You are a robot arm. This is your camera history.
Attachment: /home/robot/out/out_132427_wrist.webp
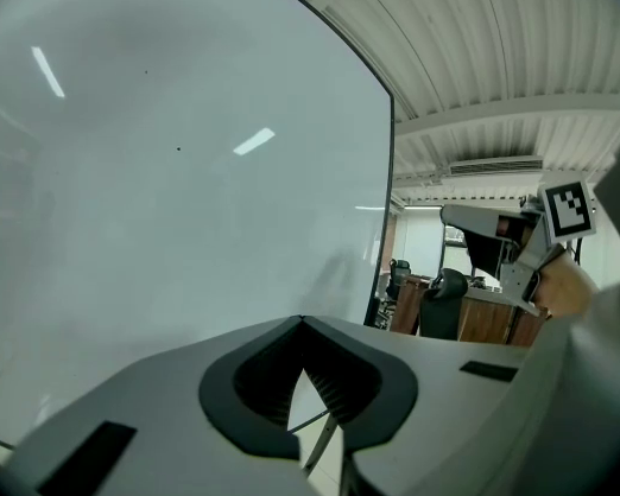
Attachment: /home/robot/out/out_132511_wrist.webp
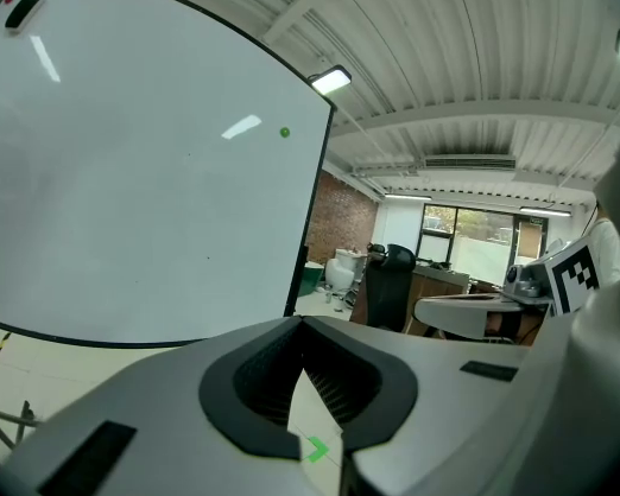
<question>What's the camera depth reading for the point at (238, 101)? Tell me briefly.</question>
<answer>About 362 millimetres.</answer>
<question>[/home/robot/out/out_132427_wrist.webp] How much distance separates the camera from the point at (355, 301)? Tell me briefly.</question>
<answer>Maybe 378 millimetres.</answer>
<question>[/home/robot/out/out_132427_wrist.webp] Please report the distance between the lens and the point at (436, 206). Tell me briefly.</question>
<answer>Around 4057 millimetres.</answer>
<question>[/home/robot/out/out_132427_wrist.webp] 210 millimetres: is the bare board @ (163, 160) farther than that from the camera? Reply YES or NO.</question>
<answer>NO</answer>
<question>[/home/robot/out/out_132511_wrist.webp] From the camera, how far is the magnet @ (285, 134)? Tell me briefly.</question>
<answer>Estimated at 490 millimetres.</answer>
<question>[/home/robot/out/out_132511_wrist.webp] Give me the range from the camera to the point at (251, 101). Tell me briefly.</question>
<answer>Approximately 383 millimetres.</answer>
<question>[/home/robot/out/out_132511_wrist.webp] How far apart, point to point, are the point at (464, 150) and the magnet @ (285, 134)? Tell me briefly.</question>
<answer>3331 millimetres</answer>
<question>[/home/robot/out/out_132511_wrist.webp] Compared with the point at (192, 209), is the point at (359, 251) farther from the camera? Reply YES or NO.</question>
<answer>YES</answer>
